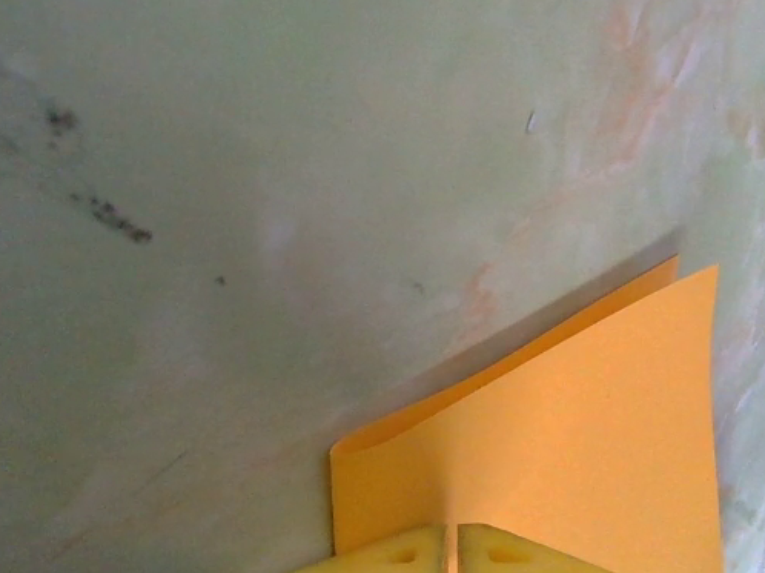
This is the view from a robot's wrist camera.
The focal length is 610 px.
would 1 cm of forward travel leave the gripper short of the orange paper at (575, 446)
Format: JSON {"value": true}
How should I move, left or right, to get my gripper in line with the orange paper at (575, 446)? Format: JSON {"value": "right"}
